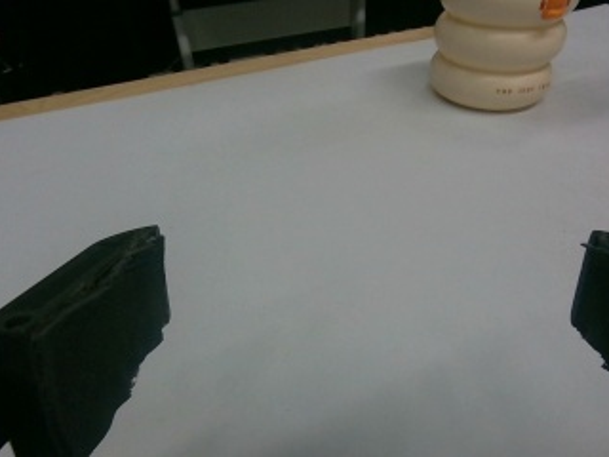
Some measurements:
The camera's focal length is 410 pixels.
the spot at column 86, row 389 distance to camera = 7 centimeters
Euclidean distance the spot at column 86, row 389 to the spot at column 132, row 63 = 177 centimeters
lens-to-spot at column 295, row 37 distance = 177 centimeters
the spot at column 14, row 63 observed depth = 149 centimeters
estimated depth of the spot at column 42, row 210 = 27 centimeters
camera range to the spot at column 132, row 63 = 160 centimeters
